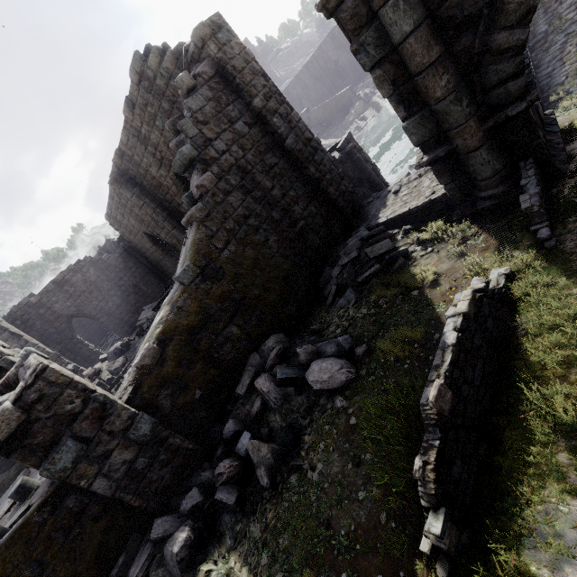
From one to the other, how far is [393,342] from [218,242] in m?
4.93

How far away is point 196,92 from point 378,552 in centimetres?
1018

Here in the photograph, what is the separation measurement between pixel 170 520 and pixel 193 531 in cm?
66

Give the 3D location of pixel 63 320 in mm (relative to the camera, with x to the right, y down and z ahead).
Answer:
(-16337, 2324, 20953)

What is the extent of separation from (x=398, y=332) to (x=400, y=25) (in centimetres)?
544

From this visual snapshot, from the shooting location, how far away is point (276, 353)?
271 inches

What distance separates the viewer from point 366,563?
3.28m

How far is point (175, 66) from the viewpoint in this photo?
361 inches

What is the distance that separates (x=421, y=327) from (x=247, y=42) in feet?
296

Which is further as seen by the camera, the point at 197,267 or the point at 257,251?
the point at 257,251

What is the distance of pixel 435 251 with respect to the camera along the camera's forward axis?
7020 mm

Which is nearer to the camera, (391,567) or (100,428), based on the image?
(391,567)

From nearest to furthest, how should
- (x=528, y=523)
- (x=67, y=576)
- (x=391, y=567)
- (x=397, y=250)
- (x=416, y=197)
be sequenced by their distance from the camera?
1. (x=528, y=523)
2. (x=391, y=567)
3. (x=67, y=576)
4. (x=397, y=250)
5. (x=416, y=197)

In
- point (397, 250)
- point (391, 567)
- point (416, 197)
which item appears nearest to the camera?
point (391, 567)

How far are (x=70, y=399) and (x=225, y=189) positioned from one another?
5.92m

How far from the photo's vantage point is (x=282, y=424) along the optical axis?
5.62 metres

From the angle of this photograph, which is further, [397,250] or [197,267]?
[397,250]

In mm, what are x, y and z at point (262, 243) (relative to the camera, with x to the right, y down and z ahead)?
(-749, -1302, 8414)

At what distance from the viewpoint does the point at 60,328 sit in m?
20.8

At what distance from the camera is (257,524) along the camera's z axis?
181 inches

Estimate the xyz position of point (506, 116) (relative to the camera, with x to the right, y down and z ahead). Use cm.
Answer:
(410, -323, 543)

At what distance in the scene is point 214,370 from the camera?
6836 mm

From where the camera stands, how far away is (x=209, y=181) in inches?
304
